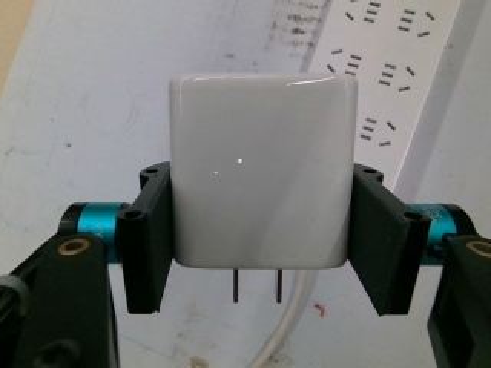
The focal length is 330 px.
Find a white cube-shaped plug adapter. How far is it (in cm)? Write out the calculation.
Pixel: (264, 126)
Opposite edges: (263, 75), (263, 267)
Span in pixels = 267 - 75 = 192 px
Physical span ≈ 5.1 cm
Distance = focal length · physical span / span in pixels = 330 · 5.1 / 192 = 8.8 cm
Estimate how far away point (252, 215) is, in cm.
8.8
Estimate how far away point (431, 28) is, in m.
0.24
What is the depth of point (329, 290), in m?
0.27
